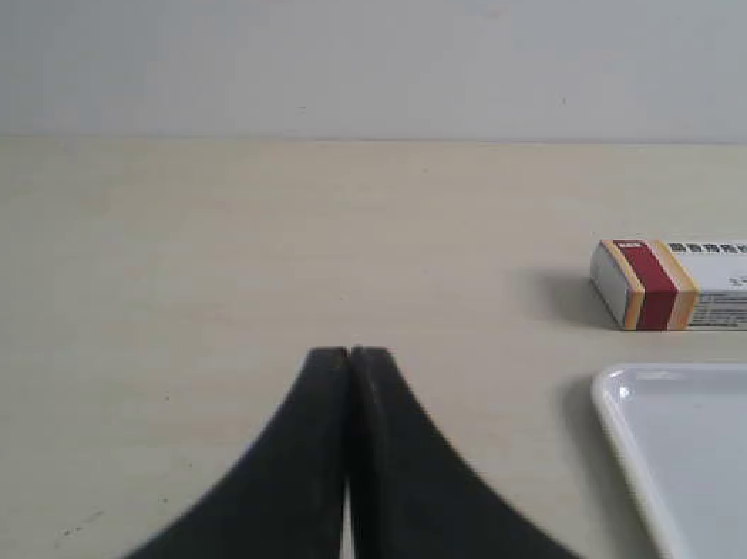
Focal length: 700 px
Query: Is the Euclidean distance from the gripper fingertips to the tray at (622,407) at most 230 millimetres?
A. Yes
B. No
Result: B
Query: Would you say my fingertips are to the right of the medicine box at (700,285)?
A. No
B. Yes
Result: A
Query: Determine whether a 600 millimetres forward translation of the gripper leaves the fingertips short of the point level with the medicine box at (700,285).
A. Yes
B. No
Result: B
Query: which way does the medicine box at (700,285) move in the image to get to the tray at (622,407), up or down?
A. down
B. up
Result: A
